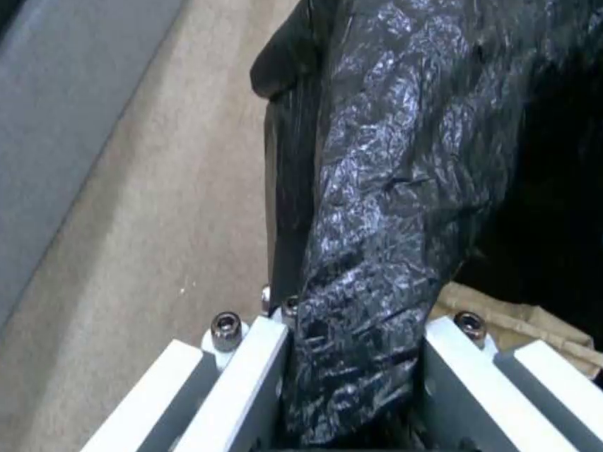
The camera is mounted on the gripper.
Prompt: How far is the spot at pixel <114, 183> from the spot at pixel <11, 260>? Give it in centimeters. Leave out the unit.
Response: 14.0

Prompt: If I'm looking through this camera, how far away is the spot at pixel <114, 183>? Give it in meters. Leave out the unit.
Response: 0.494

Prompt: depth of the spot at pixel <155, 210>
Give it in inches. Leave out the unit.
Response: 18.7

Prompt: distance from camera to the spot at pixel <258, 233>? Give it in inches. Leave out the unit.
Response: 18.0

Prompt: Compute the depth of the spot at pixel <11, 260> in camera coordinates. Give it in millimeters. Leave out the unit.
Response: 411

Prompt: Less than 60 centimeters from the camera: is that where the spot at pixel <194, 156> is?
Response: Yes

